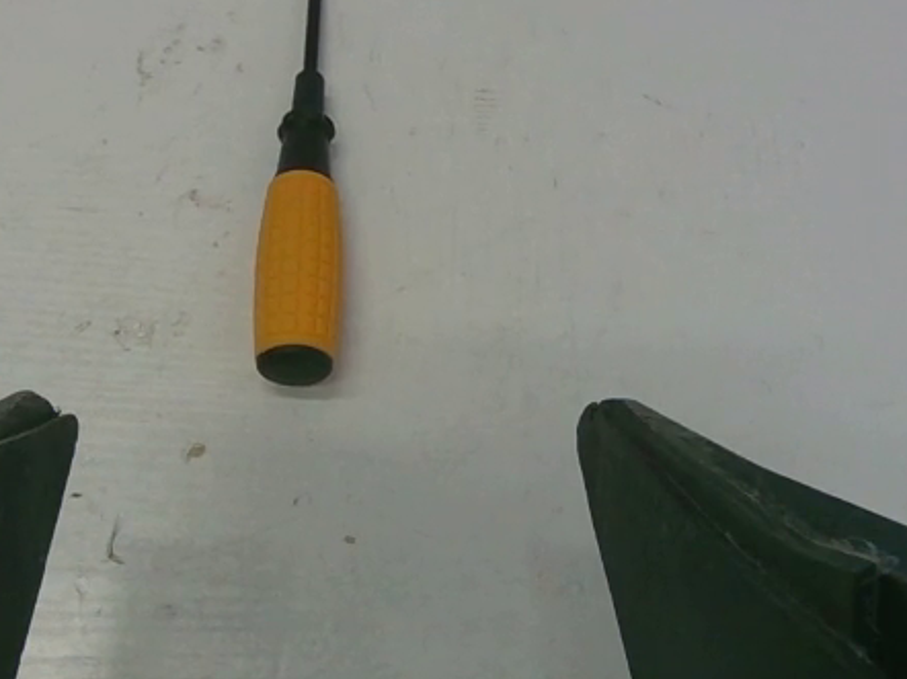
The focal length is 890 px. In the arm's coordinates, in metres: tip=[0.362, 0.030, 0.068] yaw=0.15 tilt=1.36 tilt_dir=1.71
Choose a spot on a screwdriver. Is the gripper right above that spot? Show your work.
Screwdriver: at (300, 212)
Spot straight below the gripper: (307, 521)
Error right in the image ≈ -0.004 m
Error up in the image ≈ 0.074 m
Image right, in the arm's axes = (cos(yaw), sin(yaw)) = (cos(0.15), sin(0.15)) = (0.989, 0.149)
Image up, in the arm's axes = (-sin(yaw), cos(yaw)) = (-0.149, 0.989)
Move = error right * image right + error up * image up = -0.004 * (0.989, 0.149) + 0.074 * (-0.149, 0.989) = (-0.015, 0.073) m
New position = tip + move = (0.362, 0.030) + (-0.015, 0.073) = (0.347, 0.103) m
Length of the move = sqrt((-0.015)^2 + 0.073^2) = 0.075 m
Lined up (within 0.02 m)? 0.075 >= 0.02, so no
